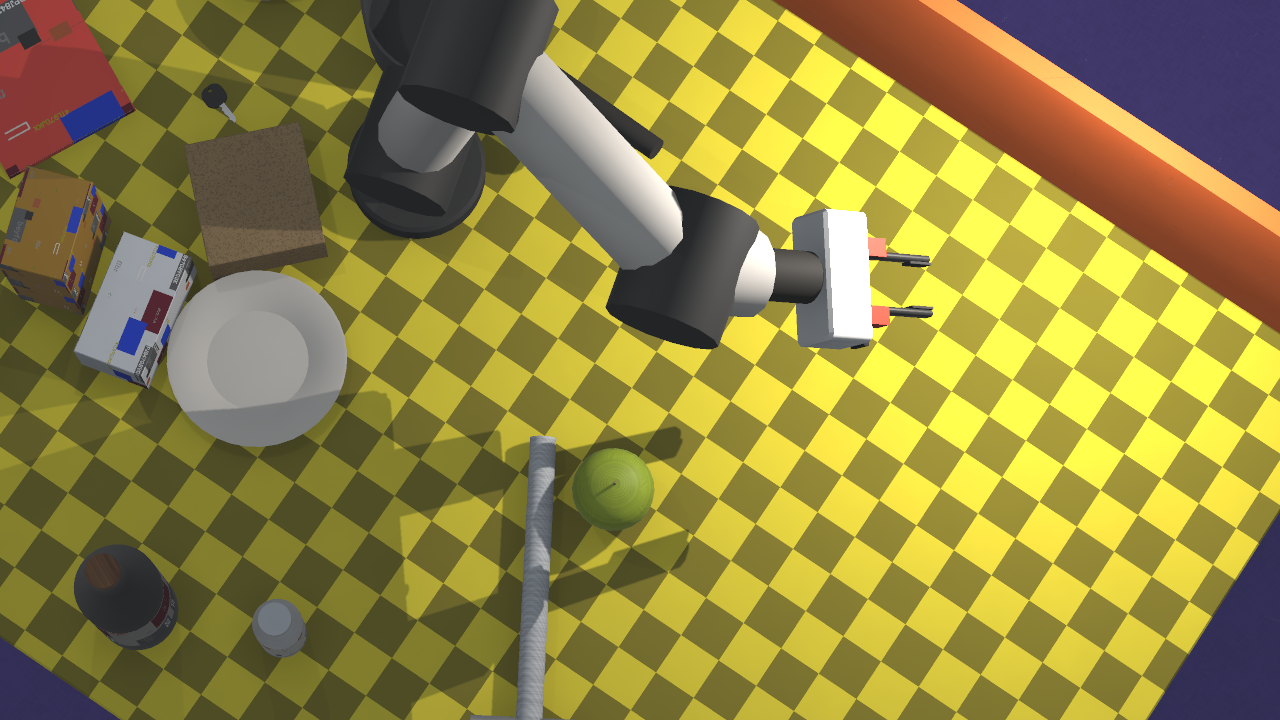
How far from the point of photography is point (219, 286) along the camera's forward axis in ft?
10.481

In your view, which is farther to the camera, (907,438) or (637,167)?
(907,438)

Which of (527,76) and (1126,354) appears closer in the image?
(527,76)

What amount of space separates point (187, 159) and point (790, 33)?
604 millimetres

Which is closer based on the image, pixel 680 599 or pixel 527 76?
pixel 527 76

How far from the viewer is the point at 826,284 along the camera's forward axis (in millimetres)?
2897

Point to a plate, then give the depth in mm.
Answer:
[256, 358], 3195 mm

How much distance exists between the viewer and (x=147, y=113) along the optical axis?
3239mm

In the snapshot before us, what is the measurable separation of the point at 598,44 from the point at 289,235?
36.7 centimetres

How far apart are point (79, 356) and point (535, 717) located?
54.8cm

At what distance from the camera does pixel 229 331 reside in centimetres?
319.8

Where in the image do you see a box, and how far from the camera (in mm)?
(255,200), 3161 mm

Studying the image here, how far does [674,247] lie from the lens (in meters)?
2.796

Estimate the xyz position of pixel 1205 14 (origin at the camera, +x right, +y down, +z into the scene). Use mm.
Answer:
(689, -421, 4065)

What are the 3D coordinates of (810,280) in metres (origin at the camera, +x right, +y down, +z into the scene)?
(0.148, -0.069, 2.890)

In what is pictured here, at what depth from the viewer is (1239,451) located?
3226 millimetres

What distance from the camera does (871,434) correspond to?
10.539ft

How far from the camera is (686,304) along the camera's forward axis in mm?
2789

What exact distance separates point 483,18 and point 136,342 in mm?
612
